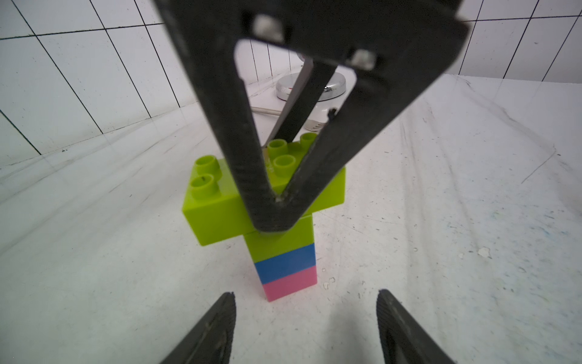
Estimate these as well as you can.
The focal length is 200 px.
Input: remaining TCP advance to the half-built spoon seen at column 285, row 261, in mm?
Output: That'd be 11 mm.
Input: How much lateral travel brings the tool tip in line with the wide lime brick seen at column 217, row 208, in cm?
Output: It comes to 2.9 cm left.
